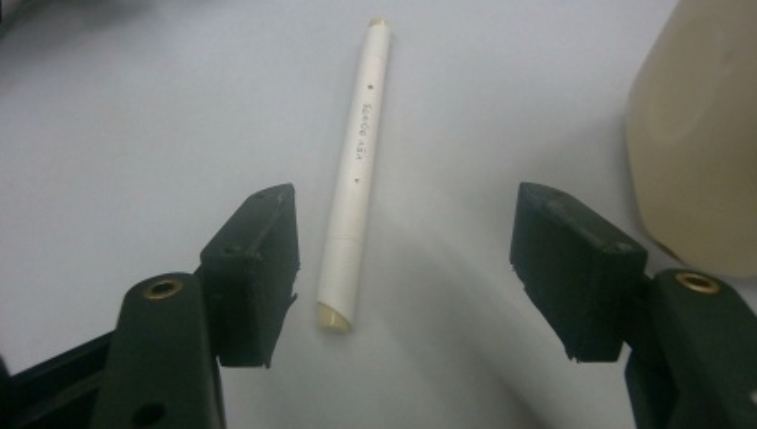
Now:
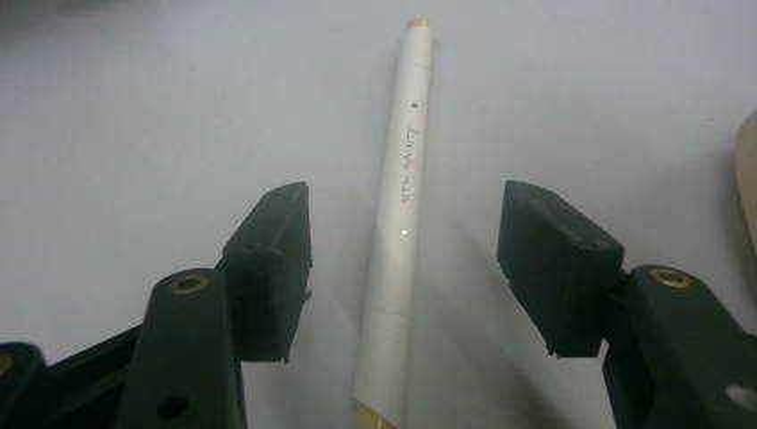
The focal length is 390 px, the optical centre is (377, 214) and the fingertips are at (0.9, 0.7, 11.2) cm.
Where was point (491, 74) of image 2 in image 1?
[439, 62]
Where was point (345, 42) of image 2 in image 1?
[319, 42]
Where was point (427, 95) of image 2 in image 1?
[383, 82]
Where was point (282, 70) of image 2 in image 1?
[267, 67]
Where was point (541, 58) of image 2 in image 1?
[482, 47]
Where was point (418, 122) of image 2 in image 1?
[373, 102]
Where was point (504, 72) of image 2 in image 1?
[450, 60]
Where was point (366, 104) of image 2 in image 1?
[335, 92]
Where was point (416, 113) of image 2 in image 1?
[372, 97]
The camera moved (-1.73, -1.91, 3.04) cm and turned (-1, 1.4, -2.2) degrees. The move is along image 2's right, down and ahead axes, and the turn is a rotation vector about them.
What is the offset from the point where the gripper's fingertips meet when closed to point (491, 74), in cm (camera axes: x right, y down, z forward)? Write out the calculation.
Match in image 1: (439, 62)
Lens distortion: small
With the camera's turn undone = (439, 62) rotated by (1, -1.4, 2.2) degrees = (436, 57)
Disparity in x = 436 - 491 = -55 px
Pixels from centre = 436 - 377 = 59 px
Depth = (focal length * move right - pixels from centre * move ahead) / disparity = (390 * (-1.73) - 59 * 3.04) / (-55) = (-674.7 - 179.36) / (-55) = -854.06 / (-55) = 15.5 cm
Right of the camera = (x - centre x) * depth / focal length = (491 - 377) * 15.5 / 390 = 4.5 cm
Down from the camera = (y - centre y) * depth / focal length = (74 - 214) * 15.5 / 390 = -5.6 cm
Offset = (right, down, depth) - fingertips = (4.5, -5.6, 15.5) - (0.9, 0.7, 11.2) = (3.6, -6.3, 4.3) cm
Would closing now pinch that exact spot? no
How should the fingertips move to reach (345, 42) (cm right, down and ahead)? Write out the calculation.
Match in image 1: (319, 42)
Lens distortion: small
With the camera's turn undone = (319, 42) rotated by (1, -1.4, 2.2) degrees = (316, 31)
Disparity in x = 316 - 345 = -29 px
Pixels from centre = 316 - 377 = -61 px
Depth = (focal length * move right - pixels from centre * move ahead) / disparity = (390 * (-1.73) - (-61) * 3.04) / (-29) = (-674.7 - (-185.44)) / (-29) = -489.26 / (-29) = 16.9 cm
Right of the camera = (x - centre x) * depth / focal length = (345 - 377) * 16.9 / 390 = -1.4 cm
Down from the camera = (y - centre y) * depth / focal length = (42 - 214) * 16.9 / 390 = -7.5 cm
Offset = (right, down, depth) - fingertips = (-1.4, -7.5, 16.9) - (0.9, 0.7, 11.2) = (-2.3, -8.2, 5.7) cm
Would closing now pinch that exact spot? no
